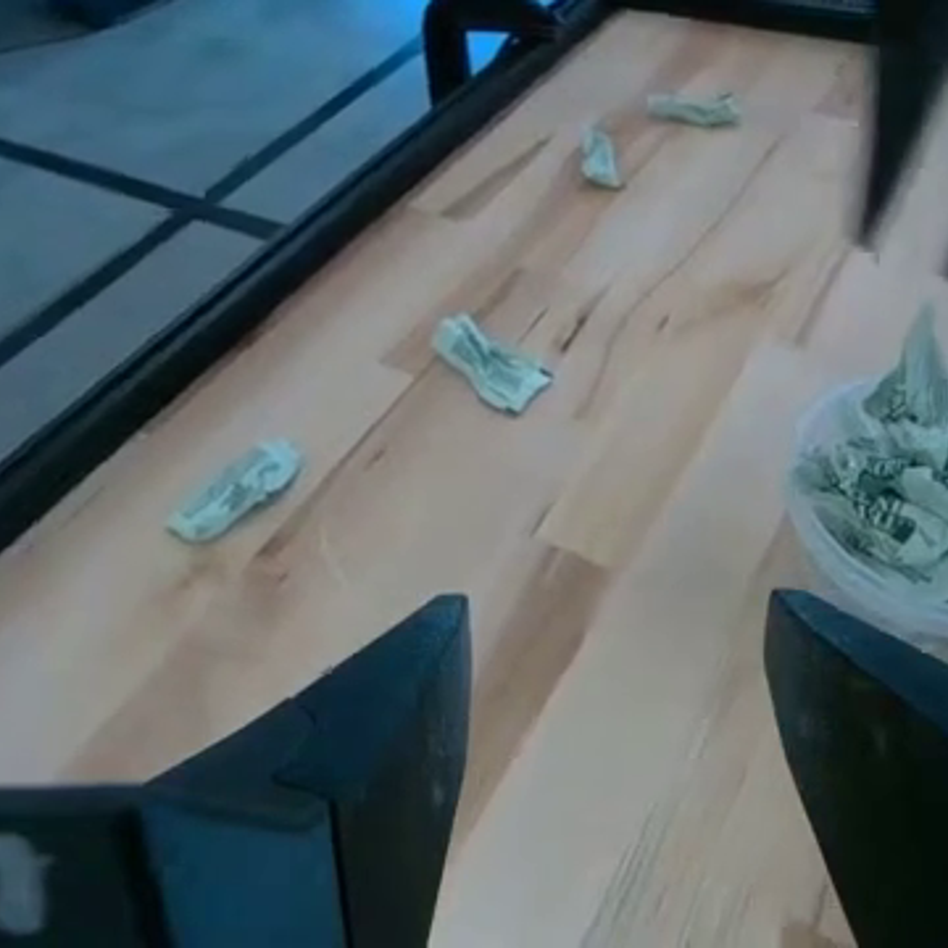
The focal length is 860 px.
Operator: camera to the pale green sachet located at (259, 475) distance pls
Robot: That's 13.6 inches.
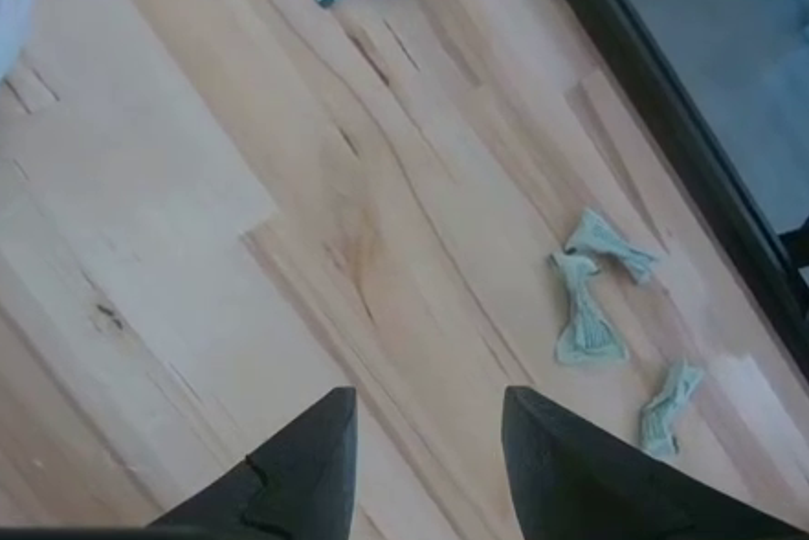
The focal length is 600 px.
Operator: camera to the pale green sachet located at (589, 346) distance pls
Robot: That's 10.9 inches.
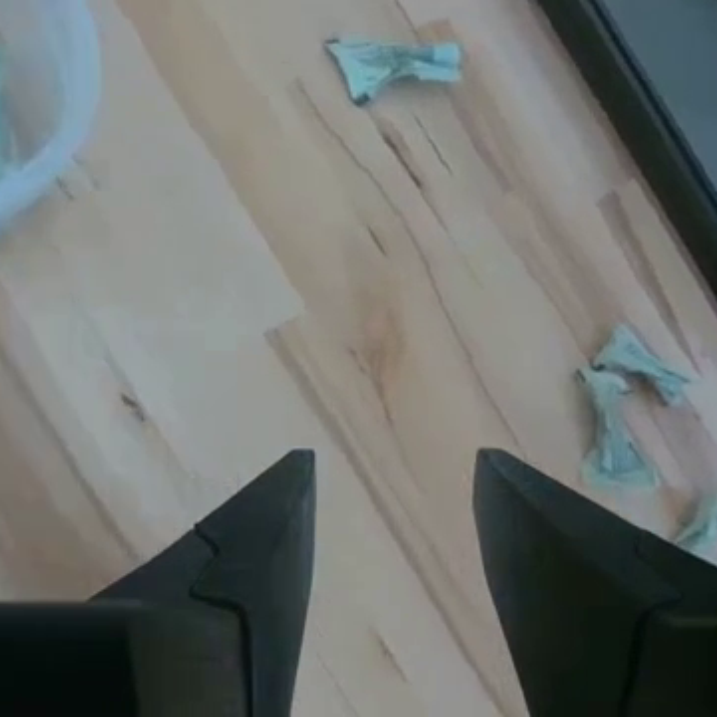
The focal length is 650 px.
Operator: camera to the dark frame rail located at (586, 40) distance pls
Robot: That's 13.5 inches.
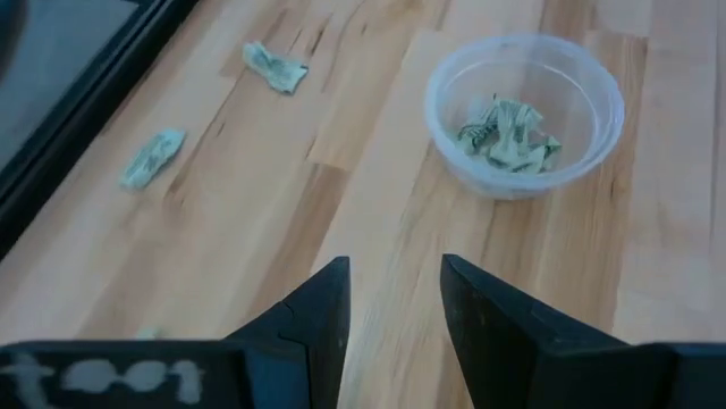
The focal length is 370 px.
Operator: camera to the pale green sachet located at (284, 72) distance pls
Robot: That's 12.0 inches.
